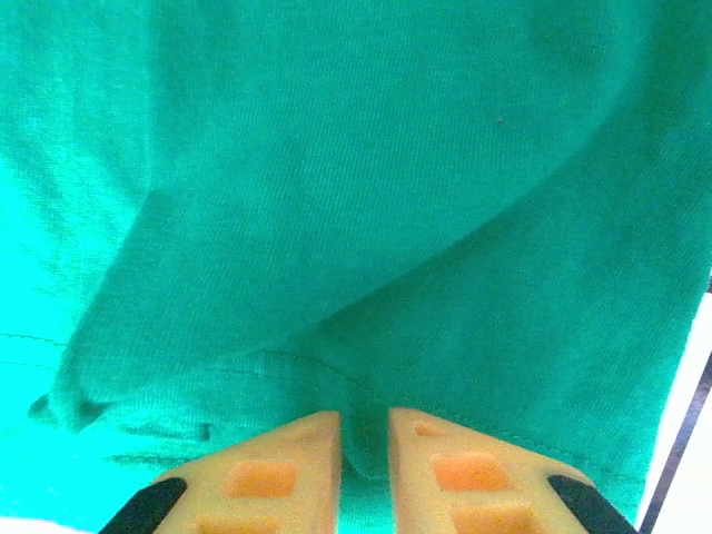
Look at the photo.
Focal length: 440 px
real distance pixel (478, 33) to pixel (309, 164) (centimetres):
4.1
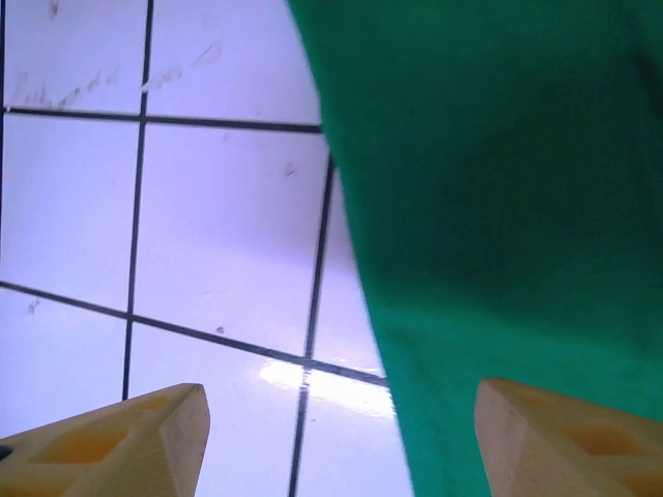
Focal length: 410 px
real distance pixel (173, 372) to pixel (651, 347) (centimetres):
20.1
